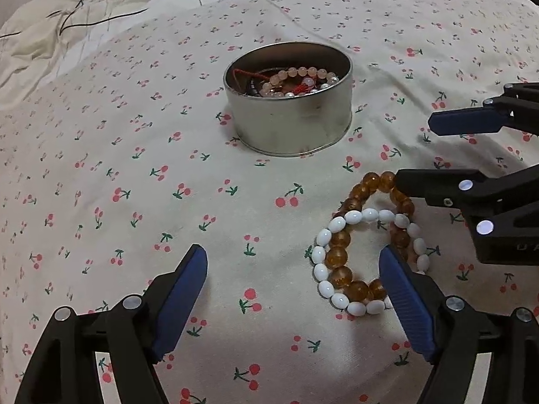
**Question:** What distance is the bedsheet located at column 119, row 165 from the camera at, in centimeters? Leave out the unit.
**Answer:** 19

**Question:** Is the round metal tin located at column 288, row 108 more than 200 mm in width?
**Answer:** No

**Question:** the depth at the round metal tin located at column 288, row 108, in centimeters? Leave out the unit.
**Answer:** 16

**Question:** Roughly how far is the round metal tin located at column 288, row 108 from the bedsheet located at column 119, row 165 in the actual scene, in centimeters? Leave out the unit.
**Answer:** 15

